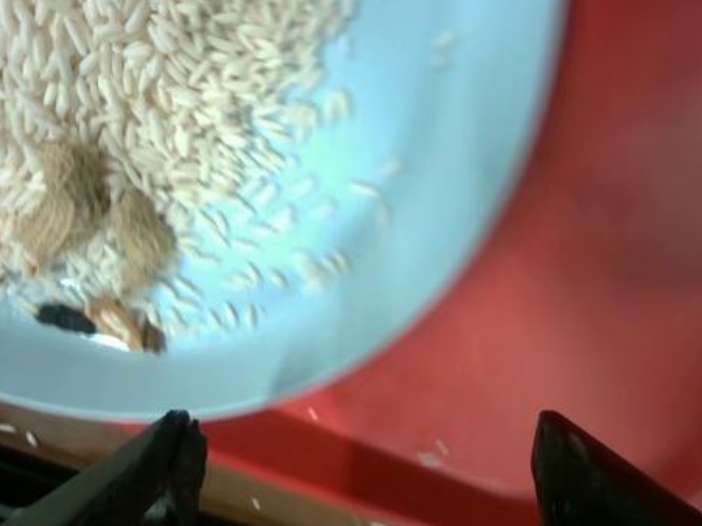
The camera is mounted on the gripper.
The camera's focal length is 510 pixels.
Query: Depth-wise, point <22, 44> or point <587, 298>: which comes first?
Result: point <22, 44>
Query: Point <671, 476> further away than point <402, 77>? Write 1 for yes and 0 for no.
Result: 1
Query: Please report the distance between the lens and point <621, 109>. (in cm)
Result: 10.5
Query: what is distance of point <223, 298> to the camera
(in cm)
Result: 13.3
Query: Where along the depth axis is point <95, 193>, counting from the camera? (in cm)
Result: 11.5
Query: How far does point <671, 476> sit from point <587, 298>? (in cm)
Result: 6.8
